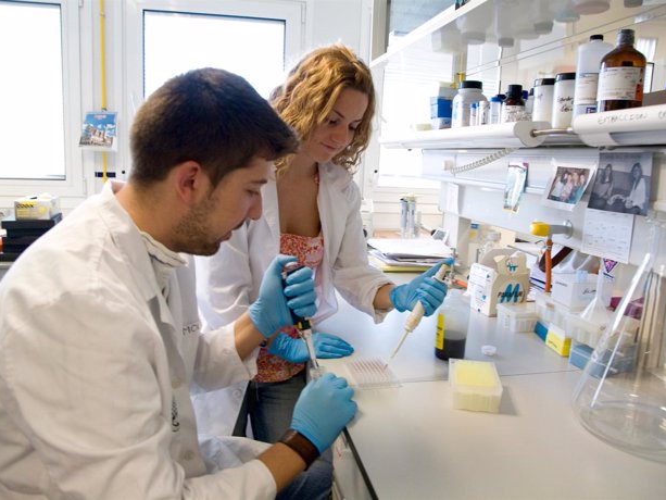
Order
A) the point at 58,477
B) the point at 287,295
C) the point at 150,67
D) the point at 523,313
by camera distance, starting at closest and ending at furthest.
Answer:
the point at 58,477 < the point at 287,295 < the point at 523,313 < the point at 150,67

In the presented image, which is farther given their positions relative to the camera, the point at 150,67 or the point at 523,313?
the point at 150,67

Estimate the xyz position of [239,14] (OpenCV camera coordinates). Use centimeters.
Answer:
(-56, -140, 309)

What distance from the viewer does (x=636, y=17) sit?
1191 millimetres

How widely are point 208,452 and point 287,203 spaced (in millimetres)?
734

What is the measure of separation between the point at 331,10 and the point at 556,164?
7.20ft

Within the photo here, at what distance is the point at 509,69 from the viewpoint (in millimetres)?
1783

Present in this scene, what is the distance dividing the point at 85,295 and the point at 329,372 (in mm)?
558

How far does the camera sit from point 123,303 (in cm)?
70

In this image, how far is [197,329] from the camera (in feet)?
3.85

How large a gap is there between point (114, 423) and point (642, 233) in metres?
1.11

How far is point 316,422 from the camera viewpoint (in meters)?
0.90

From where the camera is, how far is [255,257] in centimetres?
142

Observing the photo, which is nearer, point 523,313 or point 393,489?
point 393,489

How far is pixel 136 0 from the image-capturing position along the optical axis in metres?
2.96

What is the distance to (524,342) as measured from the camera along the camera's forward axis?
1305mm

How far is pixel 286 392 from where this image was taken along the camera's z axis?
4.74 feet

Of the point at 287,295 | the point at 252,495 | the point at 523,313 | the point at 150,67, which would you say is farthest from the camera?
the point at 150,67

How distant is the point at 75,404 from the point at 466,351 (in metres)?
0.87

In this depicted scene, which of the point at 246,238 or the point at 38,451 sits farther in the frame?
the point at 246,238

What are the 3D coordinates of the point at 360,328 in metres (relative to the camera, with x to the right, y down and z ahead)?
(0.08, 0.22, 1.43)

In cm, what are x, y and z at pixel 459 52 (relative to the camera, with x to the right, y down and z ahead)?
(45, -71, 185)

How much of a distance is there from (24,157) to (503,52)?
2809 mm
